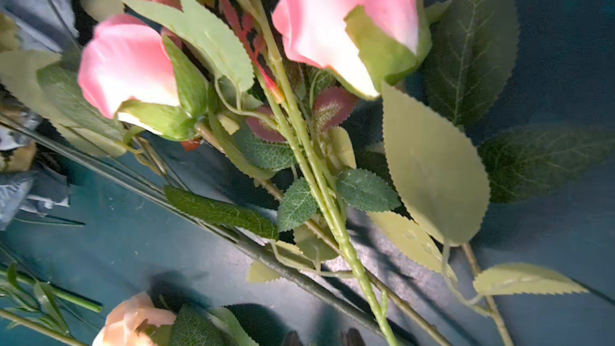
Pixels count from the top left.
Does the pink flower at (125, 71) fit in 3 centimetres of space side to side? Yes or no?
no

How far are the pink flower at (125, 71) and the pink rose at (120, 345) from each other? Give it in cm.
16.3 centimetres or so.

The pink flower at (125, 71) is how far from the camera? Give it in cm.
Estimated at 12.9 centimetres.

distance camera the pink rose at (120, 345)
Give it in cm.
Looks like 18.4 centimetres.

